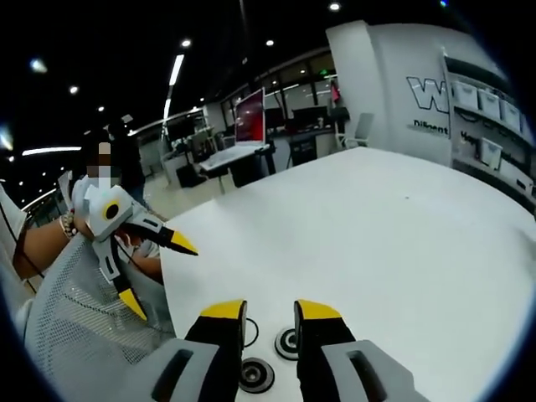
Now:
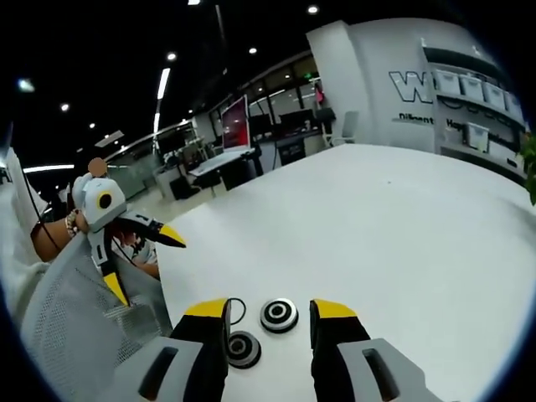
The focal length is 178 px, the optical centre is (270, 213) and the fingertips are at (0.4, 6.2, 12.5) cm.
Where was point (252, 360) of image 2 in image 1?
[266, 387]
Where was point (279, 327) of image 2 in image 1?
[295, 356]
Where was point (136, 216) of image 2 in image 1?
[143, 221]
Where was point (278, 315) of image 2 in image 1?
[294, 344]
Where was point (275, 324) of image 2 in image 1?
[291, 353]
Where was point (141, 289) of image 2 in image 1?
[148, 298]
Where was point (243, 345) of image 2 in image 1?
[257, 373]
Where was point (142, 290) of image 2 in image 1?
[148, 299]
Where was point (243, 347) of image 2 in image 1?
[257, 375]
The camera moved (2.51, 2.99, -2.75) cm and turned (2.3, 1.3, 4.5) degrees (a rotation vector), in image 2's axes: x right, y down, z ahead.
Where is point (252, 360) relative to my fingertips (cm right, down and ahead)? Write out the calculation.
Same point in image 1: (266, 387)
Lens distortion: too large to triangulate
Depth by eye ≈ 13.3 cm
Right of the camera ≈ -1.8 cm
Down from the camera ≈ 14.7 cm
From the fingertips = (right, down, depth) − fingertips = (-1.8, 14.7, 13.3) − (0.4, 6.2, 12.5) = (-2.2, 8.5, 0.8) cm
Would the fingertips close on that exact spot? no
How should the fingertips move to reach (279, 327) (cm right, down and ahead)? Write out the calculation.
Same point in image 1: (295, 356)
Lens distortion: too large to triangulate
Depth by eye ≈ 16.0 cm
Right of the camera ≈ 0.9 cm
Down from the camera ≈ 12.0 cm
From the fingertips = (right, down, depth) − fingertips = (0.9, 12.0, 16.0) − (0.4, 6.2, 12.5) = (0.5, 5.8, 3.5) cm
Would the fingertips close on that exact spot? no
